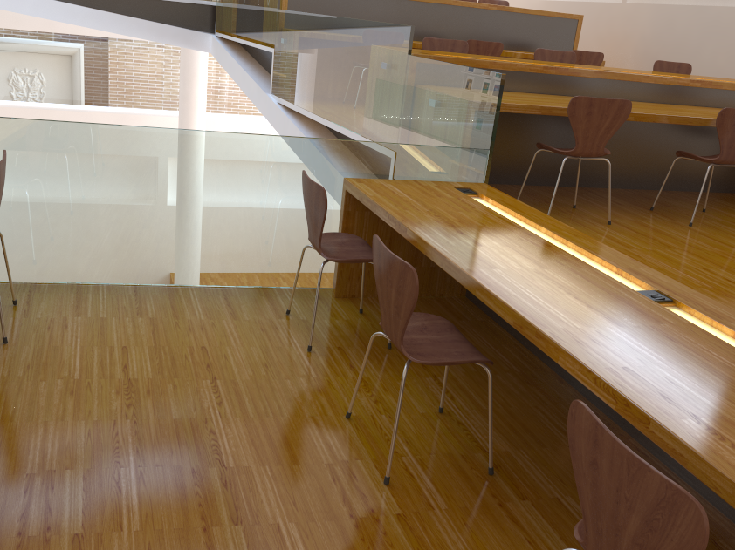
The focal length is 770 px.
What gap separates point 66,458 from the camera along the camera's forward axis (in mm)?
2315

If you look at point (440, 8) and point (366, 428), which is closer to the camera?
point (366, 428)

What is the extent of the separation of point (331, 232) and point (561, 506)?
1649 mm

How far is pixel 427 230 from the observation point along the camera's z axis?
2957mm

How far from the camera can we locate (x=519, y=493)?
2412mm

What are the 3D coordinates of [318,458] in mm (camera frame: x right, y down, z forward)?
(-158, 591, 2468)

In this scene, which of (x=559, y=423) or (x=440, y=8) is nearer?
(x=559, y=423)

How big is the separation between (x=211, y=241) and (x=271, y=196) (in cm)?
37

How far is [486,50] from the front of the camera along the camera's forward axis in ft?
23.6

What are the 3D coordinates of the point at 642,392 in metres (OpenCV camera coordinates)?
(0.63, 0.27, 1.78)

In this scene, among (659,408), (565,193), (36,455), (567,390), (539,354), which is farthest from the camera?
(565,193)

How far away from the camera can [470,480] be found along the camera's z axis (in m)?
2.45

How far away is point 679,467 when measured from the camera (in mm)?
2616

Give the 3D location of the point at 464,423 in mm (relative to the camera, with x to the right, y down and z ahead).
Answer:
(352, 538, 2804)

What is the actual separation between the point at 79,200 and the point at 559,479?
2426 mm

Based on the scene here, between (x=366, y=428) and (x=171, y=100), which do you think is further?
(x=171, y=100)

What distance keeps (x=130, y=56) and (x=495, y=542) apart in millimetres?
13161

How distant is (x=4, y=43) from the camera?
12932 millimetres

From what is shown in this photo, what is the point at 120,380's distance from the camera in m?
2.82

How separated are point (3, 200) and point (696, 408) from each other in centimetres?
301

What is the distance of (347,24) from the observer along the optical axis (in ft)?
18.5

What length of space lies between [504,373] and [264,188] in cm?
144

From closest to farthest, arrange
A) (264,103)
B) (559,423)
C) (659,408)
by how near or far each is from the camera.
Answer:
(659,408) < (559,423) < (264,103)
